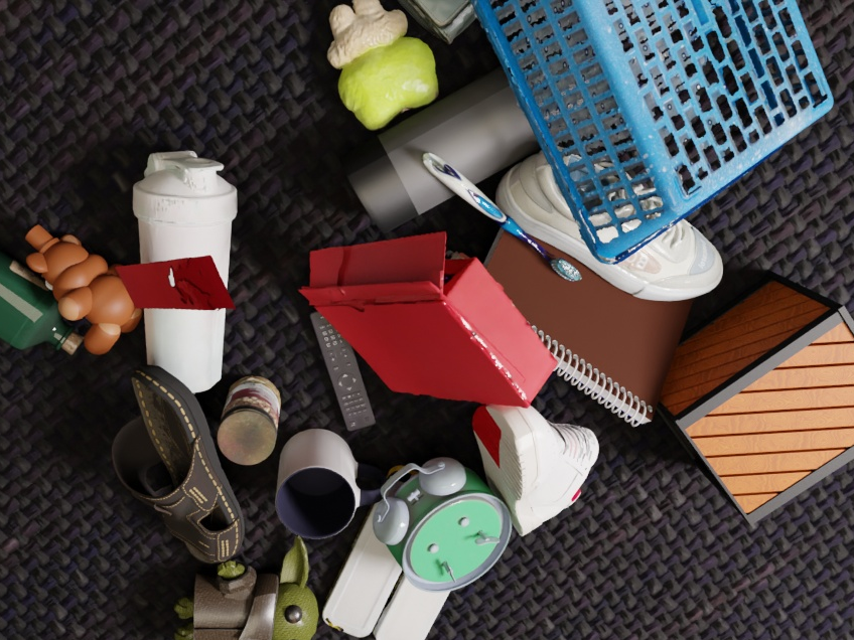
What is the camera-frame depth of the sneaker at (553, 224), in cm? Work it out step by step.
Edge pixels: (499, 182), (718, 283)
Actual span across the line of sight ≈ 22.1 cm
Apparent span = √((718 − 499)² + (283 − 182)²) = 241 px
Focal length ≈ 920 px
Depth = focal length × actual span ÷ apparent span = 920 × 22.1 ÷ 241 = 84.4 cm
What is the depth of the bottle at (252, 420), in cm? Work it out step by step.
Edge pixels: (257, 375), (240, 465)
Actual span across the line of sight ≈ 9.0 cm
Apparent span = √((257 − 240)² + (465 − 375)²) = 92 px
Depth = focal length × actual span ÷ apparent span = 920 × 9.0 ÷ 92 = 90.0 cm
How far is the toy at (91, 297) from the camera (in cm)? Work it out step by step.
Edge pixels: (33, 226), (114, 345)
Actual span across the line of sight ≈ 13.7 cm
Apparent span = √((114 − 33)² + (345 − 226)²) = 144 px
Depth = focal length × actual span ÷ apparent span = 920 × 13.7 ÷ 144 = 87.5 cm
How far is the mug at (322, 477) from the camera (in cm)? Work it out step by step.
Edge pixels: (323, 428), (323, 539)
Actual span across the line of sight ≈ 11.3 cm
Apparent span = 539 − 428 = 111 px
Depth = focal length × actual span ÷ apparent span = 920 × 11.3 ÷ 111 = 93.7 cm
